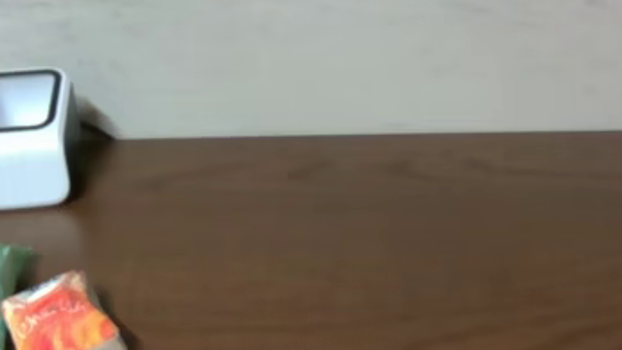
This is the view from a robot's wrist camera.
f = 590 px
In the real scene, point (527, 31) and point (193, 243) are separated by 38 centimetres, point to point.
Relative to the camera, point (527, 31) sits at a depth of 59 centimetres.
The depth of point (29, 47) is 57 centimetres.
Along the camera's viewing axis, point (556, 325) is 35 centimetres out.
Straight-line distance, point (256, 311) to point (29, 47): 38 centimetres.
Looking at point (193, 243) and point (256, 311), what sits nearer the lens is point (256, 311).
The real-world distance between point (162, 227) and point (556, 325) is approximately 29 centimetres.
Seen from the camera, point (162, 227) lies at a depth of 46 centimetres.
